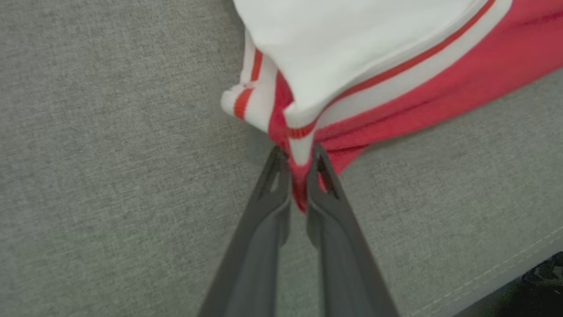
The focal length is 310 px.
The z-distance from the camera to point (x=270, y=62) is 5 in.
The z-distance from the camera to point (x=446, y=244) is 6 in.
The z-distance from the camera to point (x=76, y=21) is 5 in.
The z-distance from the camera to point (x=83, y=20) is 5 in.
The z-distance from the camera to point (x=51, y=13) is 5 in.
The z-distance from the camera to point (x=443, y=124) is 6 in.
